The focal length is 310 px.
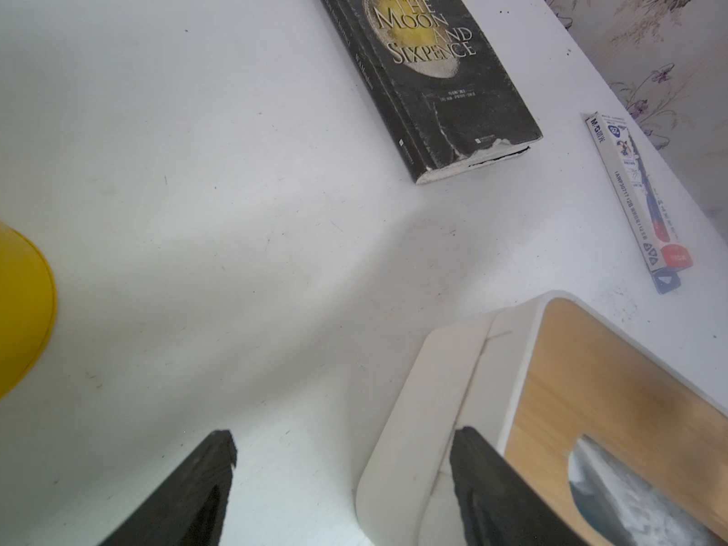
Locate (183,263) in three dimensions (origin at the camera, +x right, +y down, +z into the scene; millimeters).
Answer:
(-100, -5, 163)

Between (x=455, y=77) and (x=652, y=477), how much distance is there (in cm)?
28.5

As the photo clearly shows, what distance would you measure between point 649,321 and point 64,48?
19.85 inches

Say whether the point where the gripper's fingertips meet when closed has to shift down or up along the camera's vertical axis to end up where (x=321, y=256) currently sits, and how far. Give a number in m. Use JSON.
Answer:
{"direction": "up", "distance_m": 0.059}

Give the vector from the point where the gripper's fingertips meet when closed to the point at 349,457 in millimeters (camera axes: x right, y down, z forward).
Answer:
(-3, 45, 72)

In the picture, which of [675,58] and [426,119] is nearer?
[426,119]

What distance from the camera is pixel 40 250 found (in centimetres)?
14.0

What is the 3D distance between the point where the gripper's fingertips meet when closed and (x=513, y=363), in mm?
70

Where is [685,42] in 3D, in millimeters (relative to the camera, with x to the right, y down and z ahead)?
(444, -298, 449)

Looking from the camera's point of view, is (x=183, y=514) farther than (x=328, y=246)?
No

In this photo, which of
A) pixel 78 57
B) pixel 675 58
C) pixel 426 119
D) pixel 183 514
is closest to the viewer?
pixel 183 514

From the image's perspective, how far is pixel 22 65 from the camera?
0.525 ft

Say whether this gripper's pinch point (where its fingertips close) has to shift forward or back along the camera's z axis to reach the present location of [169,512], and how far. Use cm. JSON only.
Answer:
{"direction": "back", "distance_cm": 3.4}

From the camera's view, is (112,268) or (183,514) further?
(112,268)

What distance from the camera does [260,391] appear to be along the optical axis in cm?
16.0

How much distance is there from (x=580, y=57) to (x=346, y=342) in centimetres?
51.4

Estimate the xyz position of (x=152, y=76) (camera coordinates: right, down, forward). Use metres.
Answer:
(-0.137, -0.119, 0.188)

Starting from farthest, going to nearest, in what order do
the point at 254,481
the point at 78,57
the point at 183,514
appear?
the point at 78,57
the point at 254,481
the point at 183,514

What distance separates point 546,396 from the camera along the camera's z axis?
0.382ft

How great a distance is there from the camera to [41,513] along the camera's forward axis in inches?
4.56

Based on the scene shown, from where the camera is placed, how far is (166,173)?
17.4 centimetres

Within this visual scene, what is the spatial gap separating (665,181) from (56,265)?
0.614 m

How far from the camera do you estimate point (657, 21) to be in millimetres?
459

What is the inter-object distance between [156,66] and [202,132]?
0.053m

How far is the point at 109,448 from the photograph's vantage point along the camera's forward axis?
130 millimetres

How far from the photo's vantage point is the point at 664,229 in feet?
1.124

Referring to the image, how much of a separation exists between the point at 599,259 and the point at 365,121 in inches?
10.12
